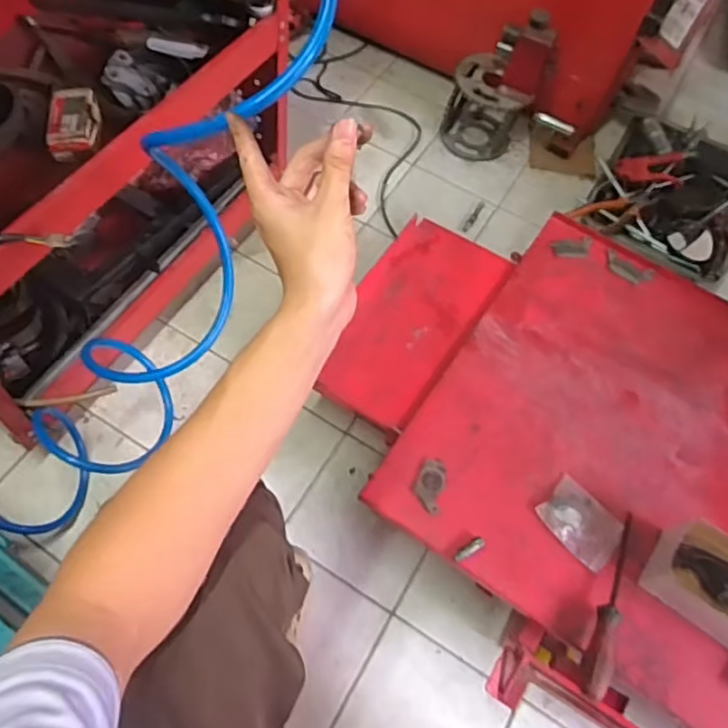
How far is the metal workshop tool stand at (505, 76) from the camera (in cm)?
131.9
